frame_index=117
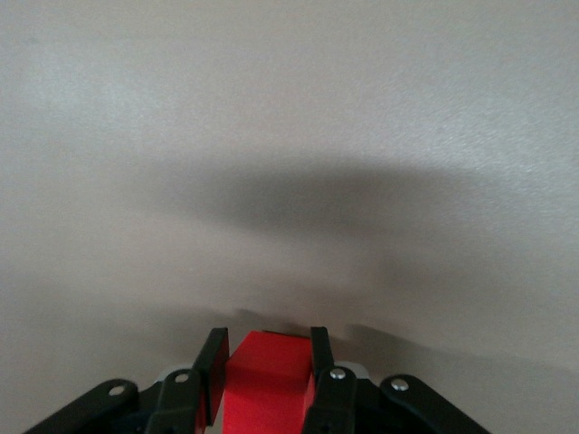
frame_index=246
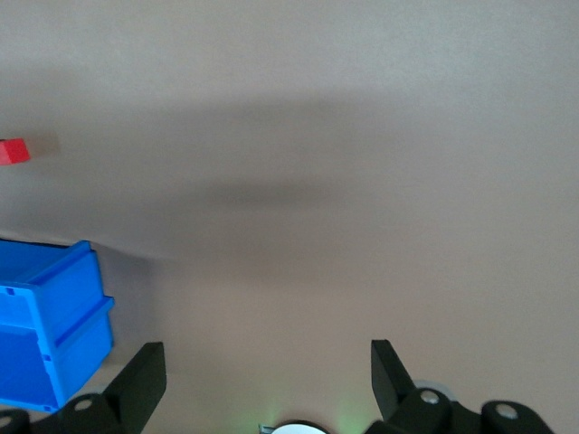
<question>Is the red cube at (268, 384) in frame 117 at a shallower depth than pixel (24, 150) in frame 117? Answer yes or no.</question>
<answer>yes</answer>
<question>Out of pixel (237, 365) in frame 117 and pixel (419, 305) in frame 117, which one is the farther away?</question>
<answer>pixel (419, 305) in frame 117</answer>
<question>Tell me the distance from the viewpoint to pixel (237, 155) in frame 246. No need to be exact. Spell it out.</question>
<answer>fifty-two centimetres</answer>
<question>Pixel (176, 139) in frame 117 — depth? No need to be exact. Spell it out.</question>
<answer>eighteen centimetres</answer>
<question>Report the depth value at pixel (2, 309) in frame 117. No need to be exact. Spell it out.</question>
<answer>twenty-four centimetres</answer>
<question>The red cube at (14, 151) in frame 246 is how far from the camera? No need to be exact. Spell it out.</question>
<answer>fifty-five centimetres</answer>
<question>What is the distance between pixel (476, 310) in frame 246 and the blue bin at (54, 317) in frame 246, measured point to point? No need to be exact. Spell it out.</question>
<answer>sixty-five centimetres</answer>
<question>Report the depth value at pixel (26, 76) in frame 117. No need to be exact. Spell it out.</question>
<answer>twenty-one centimetres</answer>
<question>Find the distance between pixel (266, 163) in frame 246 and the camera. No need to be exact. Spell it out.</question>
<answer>fifty-one centimetres</answer>
